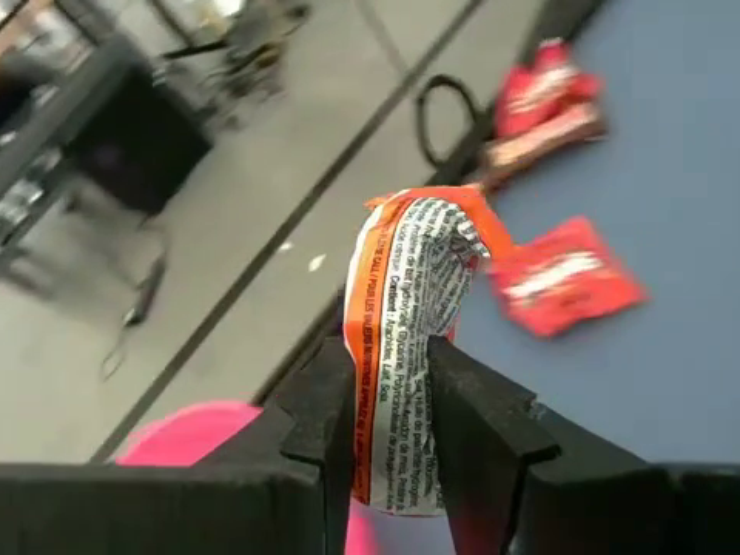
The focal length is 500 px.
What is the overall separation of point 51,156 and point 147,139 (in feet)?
1.375

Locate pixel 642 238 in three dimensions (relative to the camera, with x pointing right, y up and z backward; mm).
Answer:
(178, 26, -336)

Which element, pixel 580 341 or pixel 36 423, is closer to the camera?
pixel 580 341

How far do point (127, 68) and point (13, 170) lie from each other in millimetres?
628

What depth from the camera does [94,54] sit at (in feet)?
6.484

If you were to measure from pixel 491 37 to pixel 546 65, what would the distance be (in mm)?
1573

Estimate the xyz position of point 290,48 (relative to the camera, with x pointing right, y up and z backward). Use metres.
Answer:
(-0.395, 1.131, -2.451)

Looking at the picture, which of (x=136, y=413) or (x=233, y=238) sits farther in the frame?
(x=233, y=238)

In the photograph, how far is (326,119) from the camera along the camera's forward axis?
2009 mm

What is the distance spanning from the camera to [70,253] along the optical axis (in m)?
2.401

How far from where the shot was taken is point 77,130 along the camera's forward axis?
1.957 metres

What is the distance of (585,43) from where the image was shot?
1.464 feet

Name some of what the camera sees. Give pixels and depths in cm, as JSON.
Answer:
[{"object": "orange-wrapped candy", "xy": [413, 269], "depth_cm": 9.3}]

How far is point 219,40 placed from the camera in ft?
7.937

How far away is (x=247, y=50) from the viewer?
2.476m

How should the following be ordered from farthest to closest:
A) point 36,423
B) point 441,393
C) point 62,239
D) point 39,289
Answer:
point 62,239
point 39,289
point 36,423
point 441,393

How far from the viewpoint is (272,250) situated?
174.9 cm

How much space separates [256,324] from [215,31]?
1644 mm
